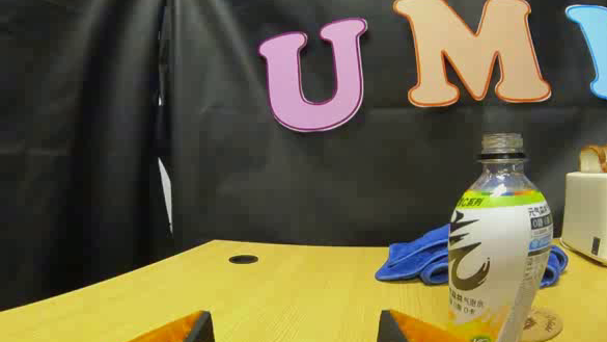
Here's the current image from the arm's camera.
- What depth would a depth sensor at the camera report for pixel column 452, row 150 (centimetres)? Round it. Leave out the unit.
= 70
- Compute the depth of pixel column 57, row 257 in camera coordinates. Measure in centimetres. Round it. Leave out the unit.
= 60
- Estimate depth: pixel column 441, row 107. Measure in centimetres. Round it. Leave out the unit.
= 70
